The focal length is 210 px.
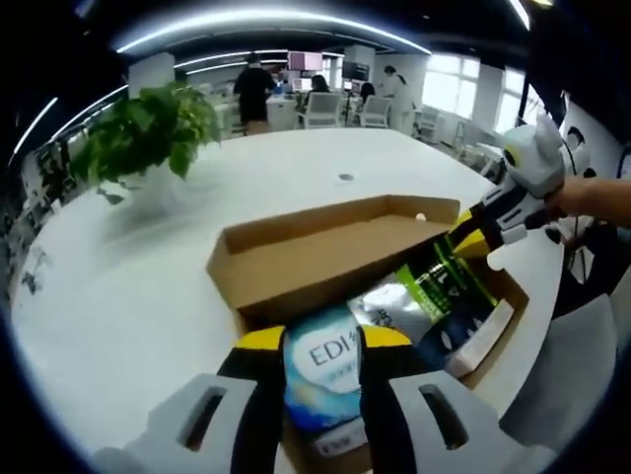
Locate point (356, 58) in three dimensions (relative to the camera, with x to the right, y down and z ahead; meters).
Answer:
(0.989, -5.253, 4.487)

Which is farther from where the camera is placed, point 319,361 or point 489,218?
point 489,218

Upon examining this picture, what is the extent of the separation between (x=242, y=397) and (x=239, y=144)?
0.883 metres

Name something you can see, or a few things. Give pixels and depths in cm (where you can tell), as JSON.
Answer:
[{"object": "potted plant", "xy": [148, 129]}, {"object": "green-and-black pouch", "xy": [444, 286], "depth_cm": 20.5}, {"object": "office table", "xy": [117, 286]}, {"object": "open cardboard shoe box", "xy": [297, 258], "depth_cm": 23.7}, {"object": "light-blue soft pack", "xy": [320, 379], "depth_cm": 15.4}]

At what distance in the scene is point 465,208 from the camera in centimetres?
46.7

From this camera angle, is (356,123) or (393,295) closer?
(393,295)

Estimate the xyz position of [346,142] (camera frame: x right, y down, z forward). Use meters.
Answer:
(0.096, -0.383, 0.797)

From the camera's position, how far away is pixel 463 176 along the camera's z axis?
661mm

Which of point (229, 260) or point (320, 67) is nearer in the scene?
point (229, 260)

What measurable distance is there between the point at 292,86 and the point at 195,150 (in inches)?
126.64

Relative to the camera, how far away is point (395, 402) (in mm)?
51

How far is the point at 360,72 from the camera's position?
2900 millimetres

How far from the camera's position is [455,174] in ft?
2.169

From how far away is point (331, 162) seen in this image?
0.609m

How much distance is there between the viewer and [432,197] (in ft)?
0.972

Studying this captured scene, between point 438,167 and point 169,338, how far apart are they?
0.910 metres

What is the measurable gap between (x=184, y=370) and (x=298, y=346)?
146 mm

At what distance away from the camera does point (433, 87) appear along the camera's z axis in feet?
12.065
